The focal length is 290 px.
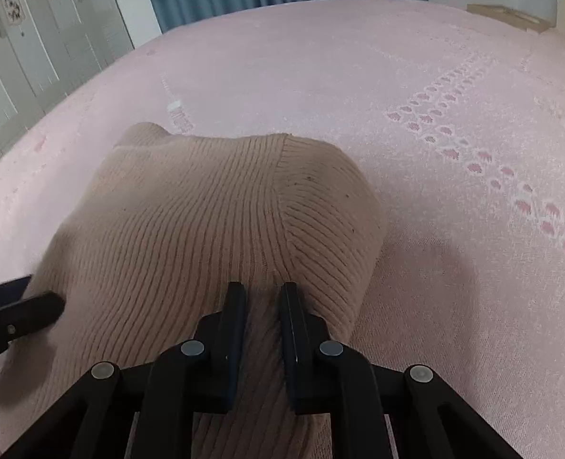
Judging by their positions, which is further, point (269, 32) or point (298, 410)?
point (269, 32)

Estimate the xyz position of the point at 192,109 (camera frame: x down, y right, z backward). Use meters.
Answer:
(-0.157, -0.116, -0.350)

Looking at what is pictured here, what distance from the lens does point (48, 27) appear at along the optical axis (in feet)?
3.502

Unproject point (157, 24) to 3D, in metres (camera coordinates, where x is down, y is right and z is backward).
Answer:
(-1.598, -0.955, -1.724)

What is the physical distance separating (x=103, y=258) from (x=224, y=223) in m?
0.077

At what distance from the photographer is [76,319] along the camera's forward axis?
0.409 ft

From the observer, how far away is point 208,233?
0.143 meters

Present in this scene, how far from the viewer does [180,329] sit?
0.116m

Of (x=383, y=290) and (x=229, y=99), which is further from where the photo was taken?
(x=229, y=99)

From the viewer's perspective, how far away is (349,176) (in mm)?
157

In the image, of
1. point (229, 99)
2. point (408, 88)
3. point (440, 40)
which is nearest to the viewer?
point (408, 88)

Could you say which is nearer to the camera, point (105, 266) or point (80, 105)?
point (105, 266)

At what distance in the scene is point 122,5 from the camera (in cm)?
158.8

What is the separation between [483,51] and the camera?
15.49 inches

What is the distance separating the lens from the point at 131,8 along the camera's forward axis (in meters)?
1.615

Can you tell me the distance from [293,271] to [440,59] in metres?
0.447

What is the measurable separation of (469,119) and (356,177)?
0.630 feet

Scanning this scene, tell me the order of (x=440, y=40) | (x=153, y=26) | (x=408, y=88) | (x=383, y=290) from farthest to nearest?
(x=153, y=26), (x=440, y=40), (x=408, y=88), (x=383, y=290)

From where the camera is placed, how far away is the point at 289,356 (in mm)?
81

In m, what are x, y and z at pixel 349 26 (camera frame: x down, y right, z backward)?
(-0.467, 0.165, -0.554)

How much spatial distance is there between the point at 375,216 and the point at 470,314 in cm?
7.6

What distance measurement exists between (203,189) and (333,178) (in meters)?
0.075

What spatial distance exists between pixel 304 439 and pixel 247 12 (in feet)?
4.638
